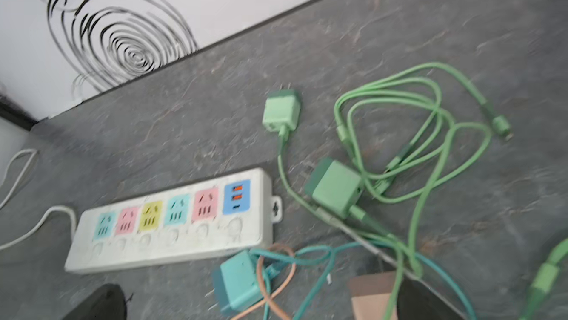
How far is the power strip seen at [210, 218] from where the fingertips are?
approximately 23.2 cm
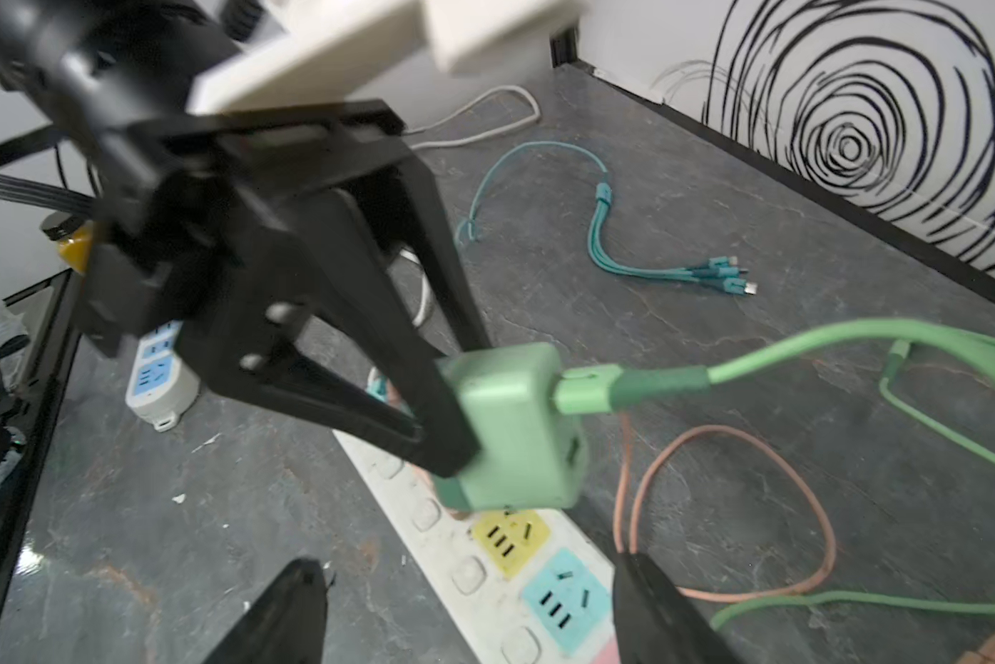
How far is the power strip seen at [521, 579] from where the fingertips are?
approximately 18.0 cm
